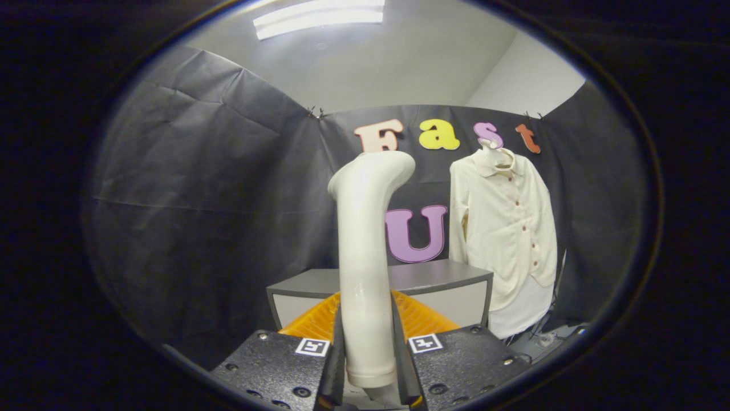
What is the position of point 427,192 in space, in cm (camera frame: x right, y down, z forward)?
(28.0, -11.6, 86.4)

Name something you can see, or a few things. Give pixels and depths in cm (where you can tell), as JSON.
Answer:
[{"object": "grey table", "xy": [439, 277], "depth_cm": 37.9}, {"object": "ribbed orange tray", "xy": [419, 319]}]

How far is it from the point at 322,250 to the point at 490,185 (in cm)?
67.9

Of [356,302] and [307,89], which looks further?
[307,89]

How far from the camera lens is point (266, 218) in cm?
56.6

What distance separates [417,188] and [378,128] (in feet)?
1.448

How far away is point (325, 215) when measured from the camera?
77.3 cm

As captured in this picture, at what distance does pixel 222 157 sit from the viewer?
0.404m

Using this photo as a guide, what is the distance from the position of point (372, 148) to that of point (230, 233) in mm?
797

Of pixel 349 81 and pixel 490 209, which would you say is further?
pixel 349 81

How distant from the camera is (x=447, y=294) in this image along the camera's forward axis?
1.047 ft

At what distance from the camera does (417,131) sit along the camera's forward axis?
93.3cm

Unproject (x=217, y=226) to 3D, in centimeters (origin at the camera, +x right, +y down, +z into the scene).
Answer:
(-42.3, 4.2, 39.2)

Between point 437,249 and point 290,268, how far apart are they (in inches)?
25.39

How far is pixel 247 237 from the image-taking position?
1.609 feet

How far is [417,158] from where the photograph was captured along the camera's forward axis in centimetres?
90.2

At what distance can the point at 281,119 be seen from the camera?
66.5 cm

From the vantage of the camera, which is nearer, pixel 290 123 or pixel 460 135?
pixel 290 123
